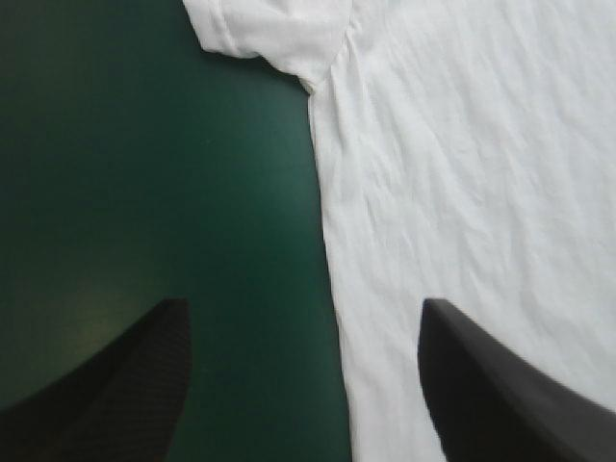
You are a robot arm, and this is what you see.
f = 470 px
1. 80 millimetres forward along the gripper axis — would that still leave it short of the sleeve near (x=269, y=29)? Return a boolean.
True
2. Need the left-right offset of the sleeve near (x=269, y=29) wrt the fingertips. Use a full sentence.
The lateral move that lines the hand up with the sleeve near (x=269, y=29) is 19 millimetres left.
